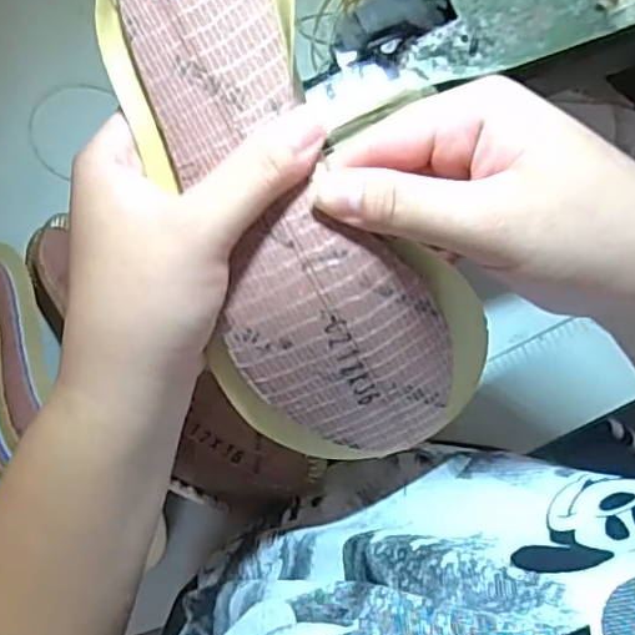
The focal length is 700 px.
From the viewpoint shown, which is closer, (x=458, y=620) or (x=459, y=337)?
(x=458, y=620)

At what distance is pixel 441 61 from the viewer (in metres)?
0.280

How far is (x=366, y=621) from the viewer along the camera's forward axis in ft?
0.768

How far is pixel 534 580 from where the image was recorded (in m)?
0.215

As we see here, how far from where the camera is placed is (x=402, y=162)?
9.55 inches

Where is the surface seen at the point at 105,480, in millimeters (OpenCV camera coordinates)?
(-77, 59, 249)

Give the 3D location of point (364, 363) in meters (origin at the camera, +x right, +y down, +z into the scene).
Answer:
(0.018, 0.018, 0.275)

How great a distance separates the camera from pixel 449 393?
303 millimetres

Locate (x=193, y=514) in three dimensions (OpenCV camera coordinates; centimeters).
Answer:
(-8.2, 13.1, 46.2)

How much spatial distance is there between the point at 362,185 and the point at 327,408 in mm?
97

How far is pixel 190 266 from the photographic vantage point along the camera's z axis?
230 mm

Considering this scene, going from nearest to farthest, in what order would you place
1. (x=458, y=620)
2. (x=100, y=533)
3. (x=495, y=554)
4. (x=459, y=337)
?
(x=458, y=620)
(x=495, y=554)
(x=100, y=533)
(x=459, y=337)

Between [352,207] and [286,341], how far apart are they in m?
0.056

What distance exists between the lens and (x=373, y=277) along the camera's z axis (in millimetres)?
256

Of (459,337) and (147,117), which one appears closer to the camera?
(147,117)

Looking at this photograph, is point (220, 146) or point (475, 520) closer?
point (220, 146)

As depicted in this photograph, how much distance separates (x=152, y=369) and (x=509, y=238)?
124 mm

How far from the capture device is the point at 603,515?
0.850ft

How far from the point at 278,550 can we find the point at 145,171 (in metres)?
0.199

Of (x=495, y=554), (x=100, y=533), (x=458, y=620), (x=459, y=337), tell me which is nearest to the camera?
(x=458, y=620)

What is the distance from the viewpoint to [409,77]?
0.278m

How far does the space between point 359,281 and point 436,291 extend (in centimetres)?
3.3

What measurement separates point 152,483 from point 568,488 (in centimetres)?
16.3
